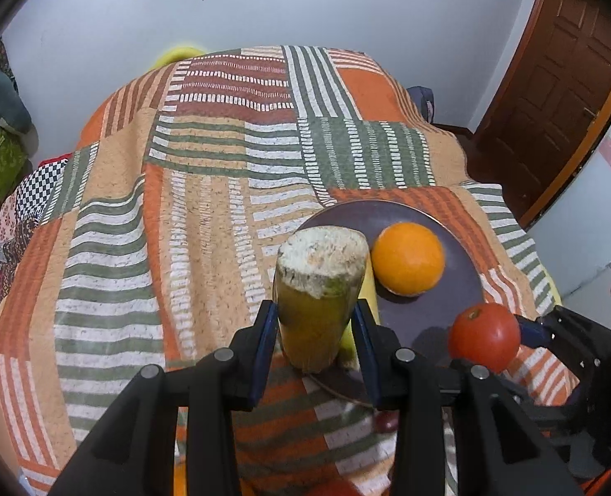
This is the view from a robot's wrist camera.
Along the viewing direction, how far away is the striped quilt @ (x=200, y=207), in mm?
229 mm
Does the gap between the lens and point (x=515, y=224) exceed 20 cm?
Yes
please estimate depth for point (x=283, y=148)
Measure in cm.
31 cm
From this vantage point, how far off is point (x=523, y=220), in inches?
36 in
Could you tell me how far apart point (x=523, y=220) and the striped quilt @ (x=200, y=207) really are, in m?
1.37 m
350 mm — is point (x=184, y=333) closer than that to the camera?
Yes
